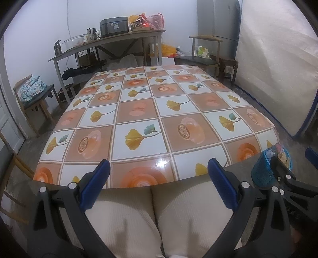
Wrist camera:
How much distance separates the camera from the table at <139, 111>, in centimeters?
29.1 cm.
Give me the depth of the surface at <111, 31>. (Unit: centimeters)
79.1 cm.
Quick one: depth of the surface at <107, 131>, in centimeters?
23.9 cm.
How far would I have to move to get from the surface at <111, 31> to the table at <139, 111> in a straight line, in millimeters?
1043 mm.
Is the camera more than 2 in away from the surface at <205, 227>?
Yes.
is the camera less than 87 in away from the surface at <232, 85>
Yes.
